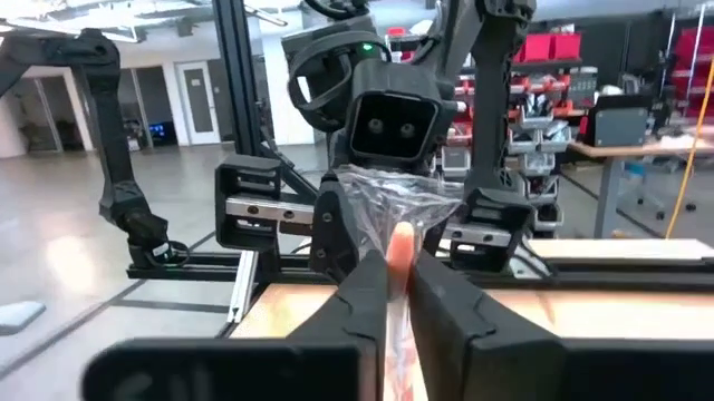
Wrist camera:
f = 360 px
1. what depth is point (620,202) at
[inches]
121.8 inches
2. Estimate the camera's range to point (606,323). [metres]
0.449 metres
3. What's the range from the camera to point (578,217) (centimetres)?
281.2 centimetres
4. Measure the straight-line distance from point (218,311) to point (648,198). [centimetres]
344.9 centimetres
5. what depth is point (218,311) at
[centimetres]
199.4 centimetres
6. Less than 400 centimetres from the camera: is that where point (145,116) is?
no
